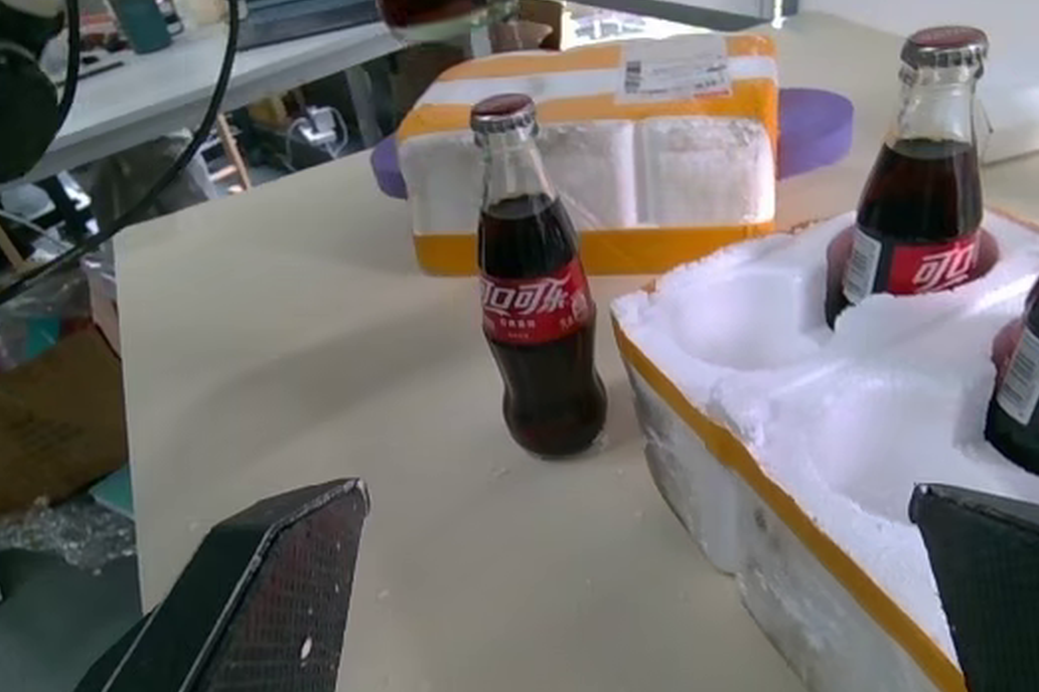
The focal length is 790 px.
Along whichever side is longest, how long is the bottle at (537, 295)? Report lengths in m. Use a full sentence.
The length of the bottle at (537, 295) is about 0.172m.
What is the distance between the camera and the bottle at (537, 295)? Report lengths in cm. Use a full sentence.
From the viewpoint of this photo, the bottle at (537, 295) is 34.4cm away.
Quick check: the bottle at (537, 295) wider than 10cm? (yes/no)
No.
